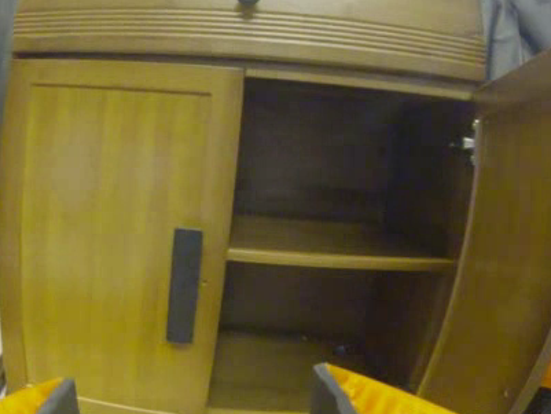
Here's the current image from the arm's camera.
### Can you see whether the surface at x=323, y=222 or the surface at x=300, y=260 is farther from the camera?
The surface at x=323, y=222.

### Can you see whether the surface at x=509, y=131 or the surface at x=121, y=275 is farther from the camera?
The surface at x=121, y=275.

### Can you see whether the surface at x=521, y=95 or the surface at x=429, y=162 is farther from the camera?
The surface at x=429, y=162.

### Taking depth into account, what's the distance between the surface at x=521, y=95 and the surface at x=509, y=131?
Approximately 4.5 centimeters.

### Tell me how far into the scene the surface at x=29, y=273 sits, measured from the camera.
Approximately 47.6 centimeters.

